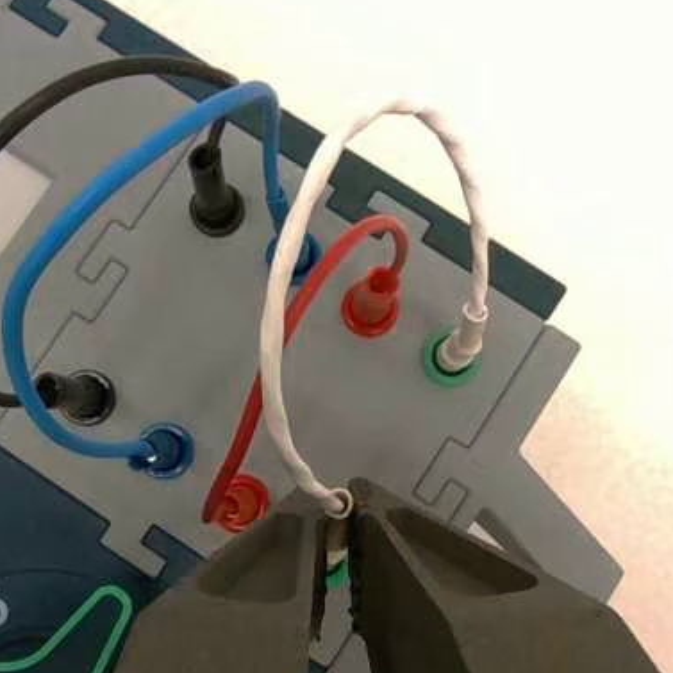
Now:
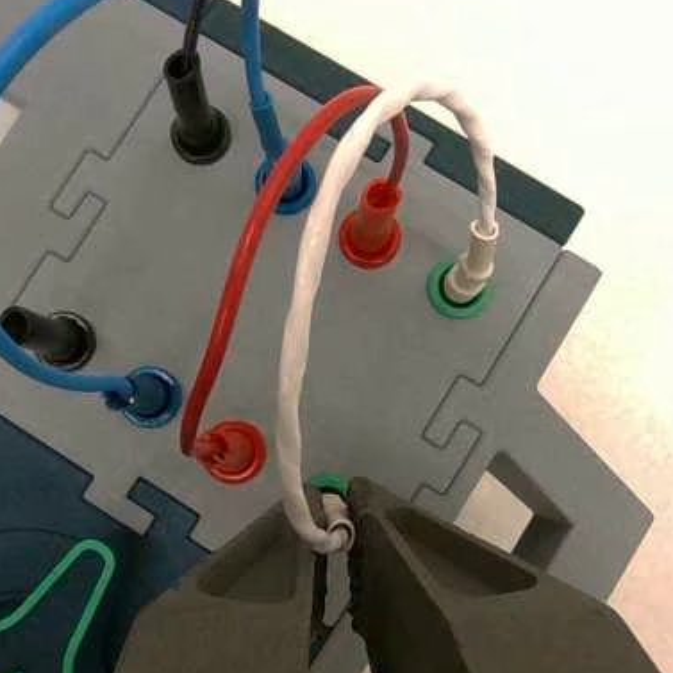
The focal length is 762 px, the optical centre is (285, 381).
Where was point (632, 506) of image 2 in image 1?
[604, 562]
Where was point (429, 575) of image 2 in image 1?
on the gripper
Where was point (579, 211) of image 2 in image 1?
[561, 288]
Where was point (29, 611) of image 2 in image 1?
[52, 650]
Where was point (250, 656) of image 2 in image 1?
on the gripper
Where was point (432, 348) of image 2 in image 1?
[425, 413]
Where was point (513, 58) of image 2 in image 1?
[506, 124]
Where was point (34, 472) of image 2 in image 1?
[56, 517]
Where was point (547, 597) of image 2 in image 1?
on the gripper
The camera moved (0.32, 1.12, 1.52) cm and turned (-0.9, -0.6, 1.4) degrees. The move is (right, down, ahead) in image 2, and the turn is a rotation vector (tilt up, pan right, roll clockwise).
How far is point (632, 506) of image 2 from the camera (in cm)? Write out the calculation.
In image 1: (604, 562)
Lens distortion: small
Without the rotation = (604, 562) rotated by (0.9, 0.6, -1.4) degrees = (616, 542)
Shift in y = 542 - 506 = 36 px
Pixels from centre = 542 - 381 = 161 px
Depth = (focal length * move down - pixels from centre * move ahead) / shift = (762 * 1.12 - 161 * 1.52) / 36 = (853.44 - 244.72) / 36 = 608.72 / 36 = 16.9 cm
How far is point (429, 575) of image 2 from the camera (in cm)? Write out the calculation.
In image 1: it moves with the camera, so can't triangulate
Depth by eye ~ 9.4 cm
